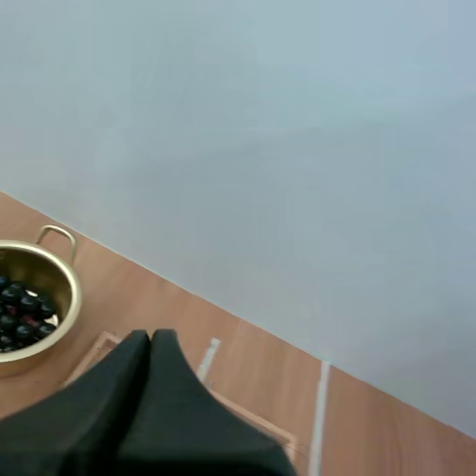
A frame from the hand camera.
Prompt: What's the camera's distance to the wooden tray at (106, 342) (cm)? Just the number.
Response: 46.7

